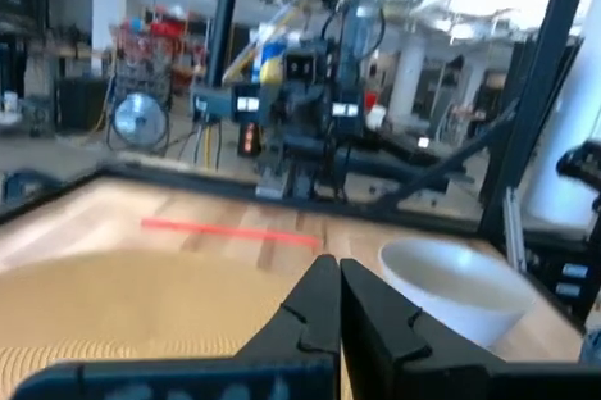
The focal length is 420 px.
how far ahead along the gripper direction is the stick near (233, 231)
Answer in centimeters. Still 31.8 centimetres.
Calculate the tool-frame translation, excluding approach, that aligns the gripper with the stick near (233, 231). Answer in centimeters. It's 8.9 centimetres left and 12.8 centimetres down in the gripper's frame.
